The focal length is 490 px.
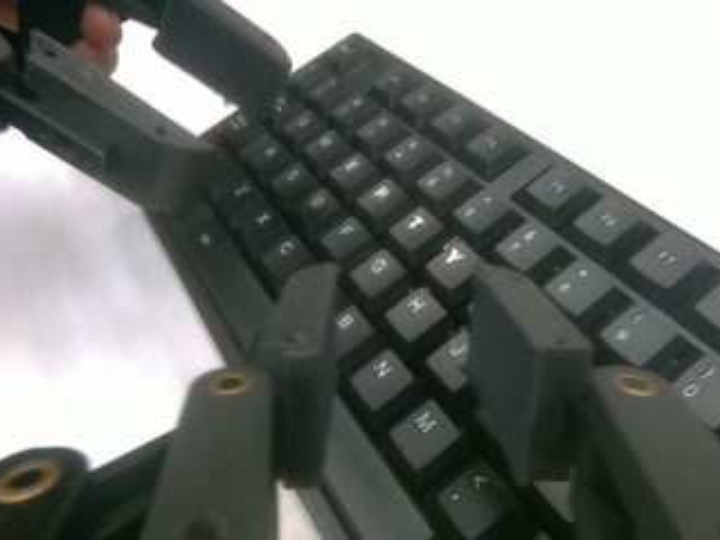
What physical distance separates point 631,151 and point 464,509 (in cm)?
14.3

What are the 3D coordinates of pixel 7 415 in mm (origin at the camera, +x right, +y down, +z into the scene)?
(-131, 54, 181)

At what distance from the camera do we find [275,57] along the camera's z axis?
6.08 inches

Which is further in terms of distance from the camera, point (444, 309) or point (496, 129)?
point (496, 129)

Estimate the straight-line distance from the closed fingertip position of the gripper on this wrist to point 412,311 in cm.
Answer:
3.0

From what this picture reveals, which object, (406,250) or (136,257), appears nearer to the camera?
(406,250)

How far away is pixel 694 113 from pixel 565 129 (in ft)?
0.15

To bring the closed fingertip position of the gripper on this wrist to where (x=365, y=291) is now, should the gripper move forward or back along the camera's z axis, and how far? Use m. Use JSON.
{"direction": "forward", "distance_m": 0.036}

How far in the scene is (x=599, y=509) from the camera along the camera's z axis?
0.06 metres

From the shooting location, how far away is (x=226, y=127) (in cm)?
21.4

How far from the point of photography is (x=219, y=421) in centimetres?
6.0

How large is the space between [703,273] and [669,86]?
0.11m

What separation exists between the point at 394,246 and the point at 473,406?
57 mm

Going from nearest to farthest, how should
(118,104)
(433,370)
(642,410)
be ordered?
(642,410), (118,104), (433,370)

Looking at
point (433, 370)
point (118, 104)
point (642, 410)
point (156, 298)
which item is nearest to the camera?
point (642, 410)

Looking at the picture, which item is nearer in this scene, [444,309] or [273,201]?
[444,309]

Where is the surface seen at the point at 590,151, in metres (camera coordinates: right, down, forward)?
(0.088, -0.045, 0.185)

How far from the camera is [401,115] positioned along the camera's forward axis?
0.19m

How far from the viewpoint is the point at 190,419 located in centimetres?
6.1

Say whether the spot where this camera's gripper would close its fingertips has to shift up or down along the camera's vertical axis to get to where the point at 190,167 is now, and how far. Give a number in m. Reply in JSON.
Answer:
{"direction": "up", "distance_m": 0.026}

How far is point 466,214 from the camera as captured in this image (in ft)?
0.51

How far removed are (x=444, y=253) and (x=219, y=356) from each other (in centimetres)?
8.7

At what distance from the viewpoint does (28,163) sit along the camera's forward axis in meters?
0.27

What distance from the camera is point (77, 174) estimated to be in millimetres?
254

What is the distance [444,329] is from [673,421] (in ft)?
0.26

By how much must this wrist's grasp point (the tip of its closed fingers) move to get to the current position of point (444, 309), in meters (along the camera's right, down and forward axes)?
(0.015, 0.005, 0.027)

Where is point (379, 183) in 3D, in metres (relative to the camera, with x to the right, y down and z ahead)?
(0.007, -0.031, 0.175)
